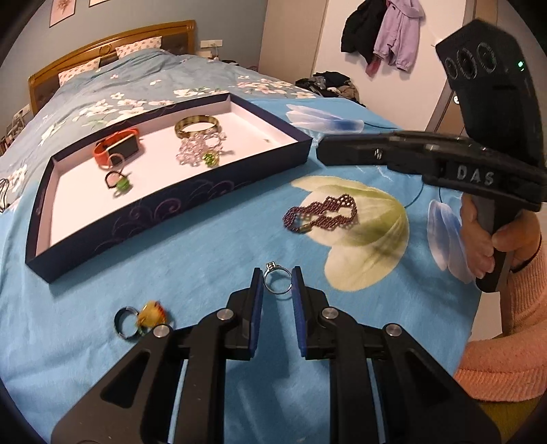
In this picture, how far from the camera is the blue bedspread at [212, 246]?
A) 4.2cm B) 14.7cm C) 27.5cm D) 7.8cm
Answer: B) 14.7cm
How far is the spot at [158, 268] from me, looking through this camera?
A) 12.7cm B) 19.2cm
Answer: A) 12.7cm
Tell me how far it is between the orange watch at [116, 147] and the navy tray at [171, 202].
A) 12.3cm B) 6.7cm C) 22.8cm D) 42.2cm
Answer: A) 12.3cm
Tell me the distance from the viewpoint to the navy tray at [171, 202].
A) 9.4cm B) 14.5cm C) 6.1cm D) 4.0cm
Answer: B) 14.5cm
which one closer to camera, the orange watch at [116, 147] or the spot at [360, 145]?
A) the orange watch at [116, 147] B) the spot at [360, 145]
Answer: B) the spot at [360, 145]
Kindly provide the distance between the spot at [402, 198] and the blue bedspread at [212, 246].
A) 21.3cm B) 10.0cm
Answer: A) 21.3cm
